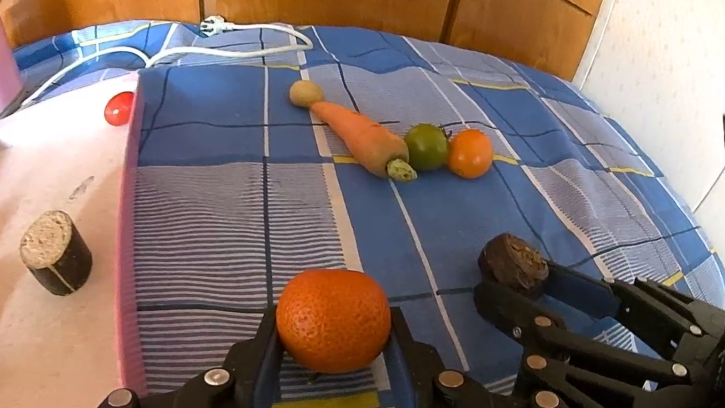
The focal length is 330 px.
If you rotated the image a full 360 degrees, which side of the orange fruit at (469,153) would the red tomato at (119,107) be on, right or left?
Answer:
Left
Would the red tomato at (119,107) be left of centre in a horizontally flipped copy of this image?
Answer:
No
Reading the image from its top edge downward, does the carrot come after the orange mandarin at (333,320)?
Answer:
No
